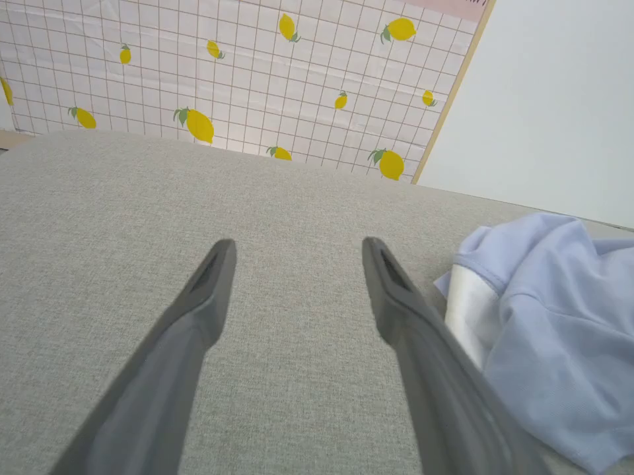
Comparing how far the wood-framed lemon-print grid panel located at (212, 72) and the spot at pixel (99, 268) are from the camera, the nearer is the spot at pixel (99, 268).
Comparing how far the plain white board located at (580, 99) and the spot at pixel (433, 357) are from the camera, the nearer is the spot at pixel (433, 357).
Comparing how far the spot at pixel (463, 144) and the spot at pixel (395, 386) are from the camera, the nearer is the spot at pixel (395, 386).
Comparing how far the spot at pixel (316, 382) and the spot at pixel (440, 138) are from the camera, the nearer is the spot at pixel (316, 382).
